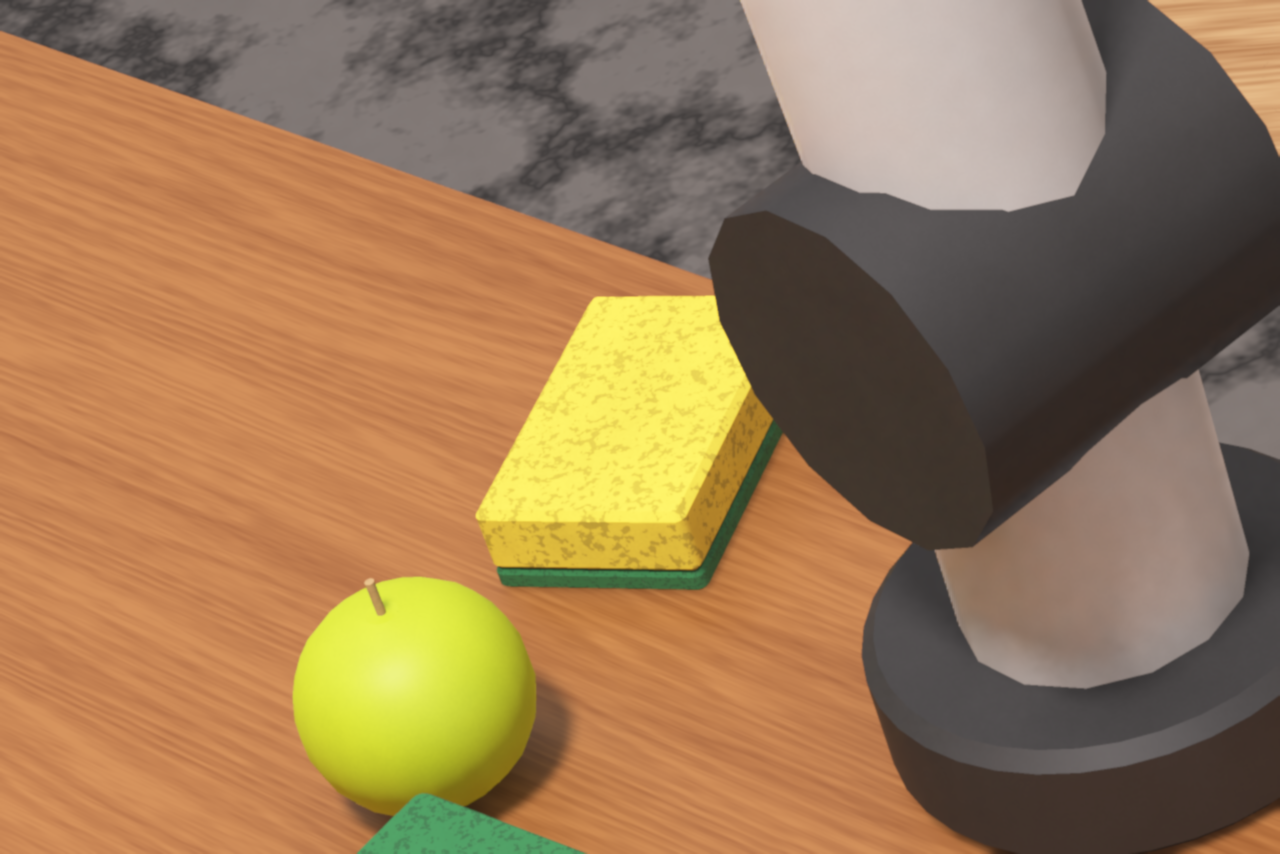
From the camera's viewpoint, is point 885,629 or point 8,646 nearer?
point 885,629

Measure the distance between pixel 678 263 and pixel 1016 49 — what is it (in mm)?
1944

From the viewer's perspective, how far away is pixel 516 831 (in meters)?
1.352

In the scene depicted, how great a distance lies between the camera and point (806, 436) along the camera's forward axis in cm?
131.9

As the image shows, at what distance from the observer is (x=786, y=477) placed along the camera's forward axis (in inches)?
58.73

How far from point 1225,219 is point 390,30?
221.4 cm

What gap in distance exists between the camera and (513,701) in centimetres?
139.9

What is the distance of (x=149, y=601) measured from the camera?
1527mm

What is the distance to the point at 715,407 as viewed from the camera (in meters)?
1.480

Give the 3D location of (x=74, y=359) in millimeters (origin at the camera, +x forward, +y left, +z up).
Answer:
(1629, 162, 19)

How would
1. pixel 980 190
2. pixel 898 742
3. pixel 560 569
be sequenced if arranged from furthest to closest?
1. pixel 560 569
2. pixel 898 742
3. pixel 980 190

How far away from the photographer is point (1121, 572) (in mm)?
1316

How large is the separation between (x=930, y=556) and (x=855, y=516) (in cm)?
8.1

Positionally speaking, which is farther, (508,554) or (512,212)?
(512,212)

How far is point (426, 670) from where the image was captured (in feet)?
4.552

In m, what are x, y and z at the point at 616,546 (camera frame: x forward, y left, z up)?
(1.463, 0.006, -0.031)

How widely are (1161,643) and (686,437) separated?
0.186 m
